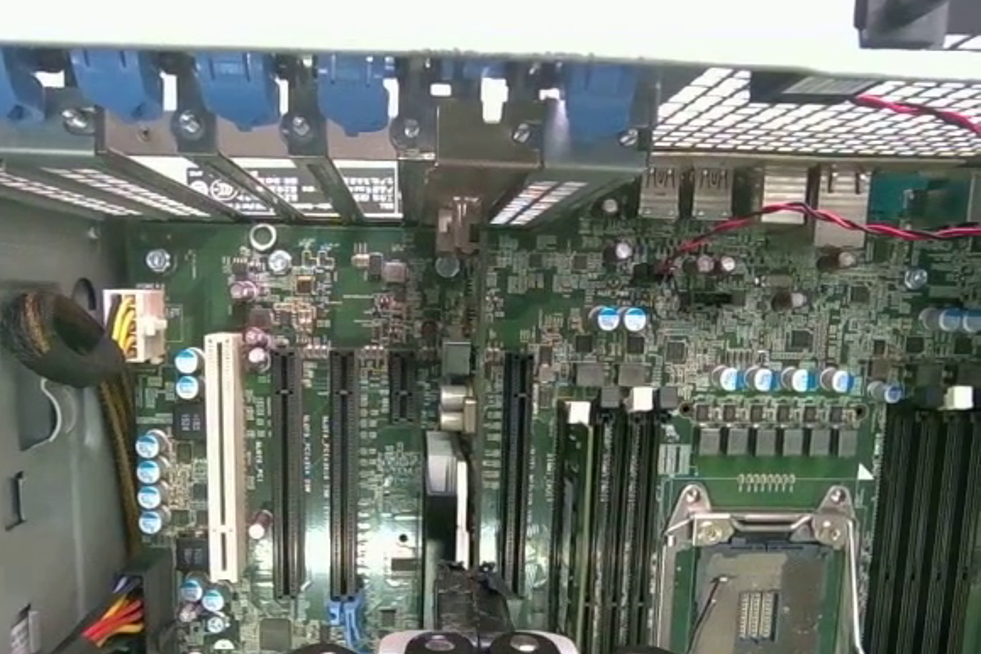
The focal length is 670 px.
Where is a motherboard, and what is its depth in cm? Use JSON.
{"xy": [639, 431], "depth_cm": 24.0}
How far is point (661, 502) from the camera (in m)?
0.25
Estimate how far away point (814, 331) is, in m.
0.24
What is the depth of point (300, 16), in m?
0.08
